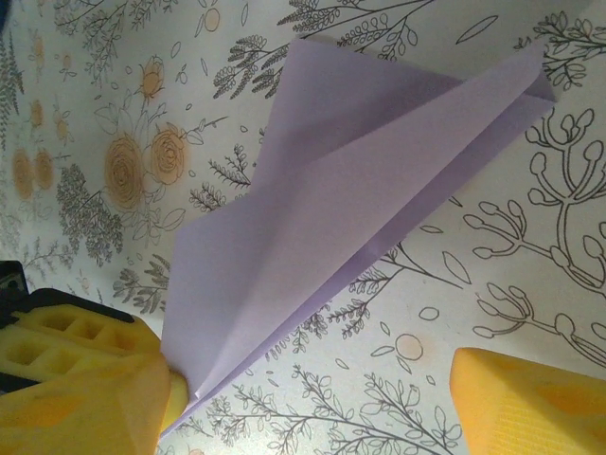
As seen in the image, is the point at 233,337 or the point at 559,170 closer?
the point at 559,170

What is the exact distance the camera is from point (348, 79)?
121mm

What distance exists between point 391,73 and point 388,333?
3.27 inches

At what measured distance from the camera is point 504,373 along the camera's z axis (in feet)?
0.243

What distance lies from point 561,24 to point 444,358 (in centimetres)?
9.5

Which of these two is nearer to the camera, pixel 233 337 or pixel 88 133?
pixel 233 337

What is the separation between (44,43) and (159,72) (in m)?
0.128

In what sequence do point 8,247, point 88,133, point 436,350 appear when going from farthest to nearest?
point 8,247 > point 88,133 > point 436,350

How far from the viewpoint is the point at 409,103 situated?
0.111 m

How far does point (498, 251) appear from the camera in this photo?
0.102 meters

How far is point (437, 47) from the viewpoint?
0.105m

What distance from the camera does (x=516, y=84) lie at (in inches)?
3.46

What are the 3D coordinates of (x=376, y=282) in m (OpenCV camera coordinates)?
(0.024, 0.019, 0.124)

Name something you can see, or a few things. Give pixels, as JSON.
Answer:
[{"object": "paper plane", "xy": [331, 218]}]

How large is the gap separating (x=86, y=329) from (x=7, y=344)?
0.081 ft

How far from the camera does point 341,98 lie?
0.123m

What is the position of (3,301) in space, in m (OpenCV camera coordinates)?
(-0.112, 0.028, 0.135)

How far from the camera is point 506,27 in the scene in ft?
0.310
